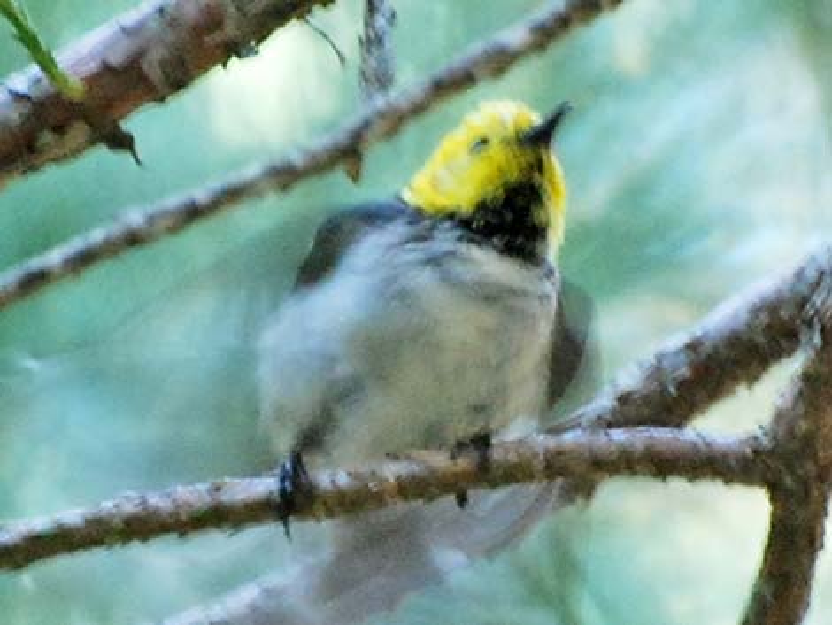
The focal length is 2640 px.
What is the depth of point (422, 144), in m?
0.479
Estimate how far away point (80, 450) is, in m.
0.403
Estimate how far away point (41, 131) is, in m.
0.350
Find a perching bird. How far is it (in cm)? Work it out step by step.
Position in the image: (425, 349)
Endpoints: (340, 622), (507, 101)
Size in the image = √((507 − 340)² + (622 − 101)²) = 547 px
True size ≈ 8.8 cm
Distance from the camera = focal length × true size / size in the image = 2640 × 8.8 / 547 = 42.5 cm
